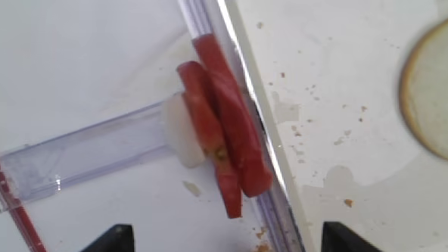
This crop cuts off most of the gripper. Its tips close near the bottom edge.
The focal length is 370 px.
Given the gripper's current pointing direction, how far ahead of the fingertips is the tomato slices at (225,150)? 84 millimeters ahead.
